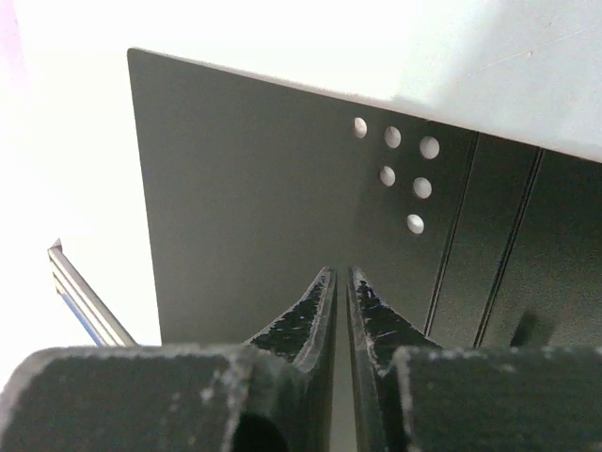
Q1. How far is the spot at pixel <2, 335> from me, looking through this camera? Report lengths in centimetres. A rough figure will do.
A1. about 61 centimetres

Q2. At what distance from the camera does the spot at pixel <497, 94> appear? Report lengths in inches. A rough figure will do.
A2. about 5 inches

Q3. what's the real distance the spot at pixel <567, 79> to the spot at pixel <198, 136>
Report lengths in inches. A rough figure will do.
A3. about 7 inches

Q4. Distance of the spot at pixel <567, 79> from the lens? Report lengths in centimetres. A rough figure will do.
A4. about 10 centimetres

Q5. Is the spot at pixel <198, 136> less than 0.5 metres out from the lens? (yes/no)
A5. yes

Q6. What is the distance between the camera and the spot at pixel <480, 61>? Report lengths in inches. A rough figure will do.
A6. about 5 inches

